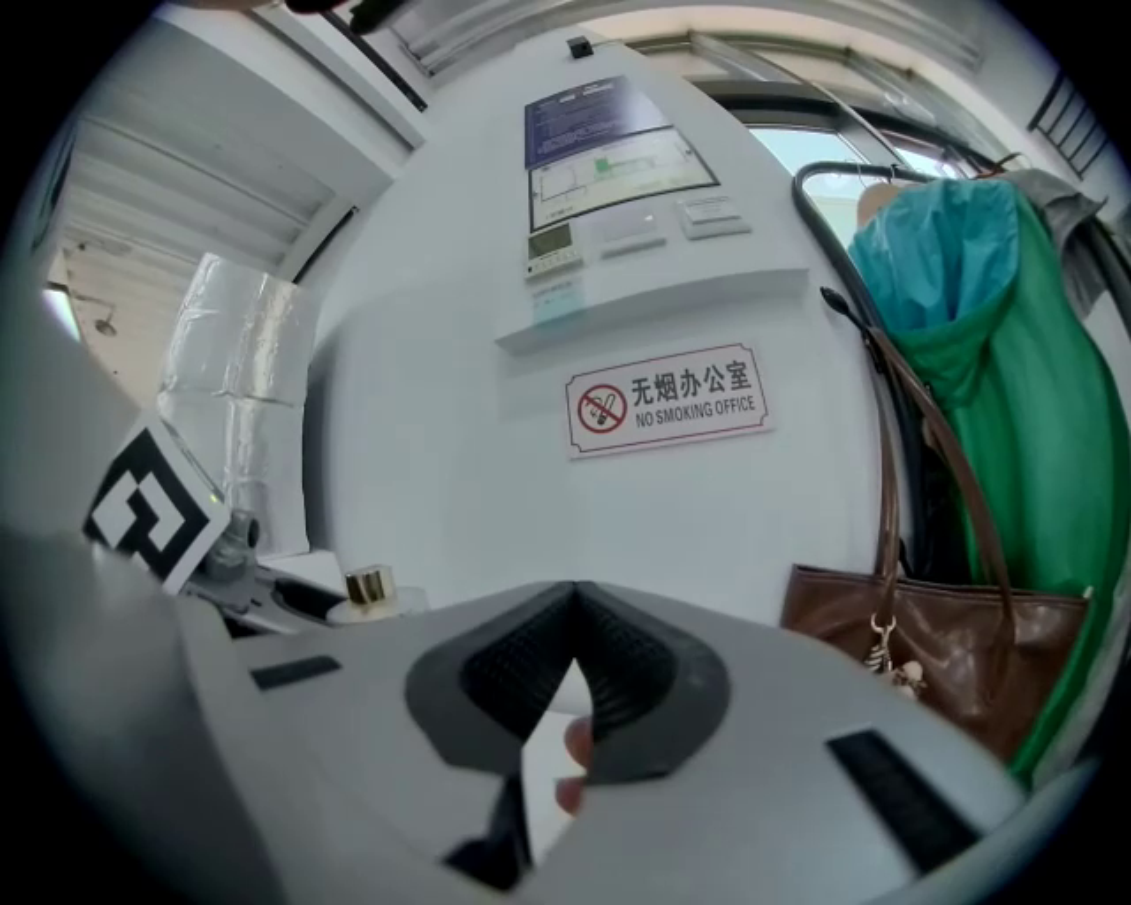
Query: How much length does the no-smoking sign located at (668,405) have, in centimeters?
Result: 24.6 cm
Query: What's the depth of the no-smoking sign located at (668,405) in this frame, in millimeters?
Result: 312 mm
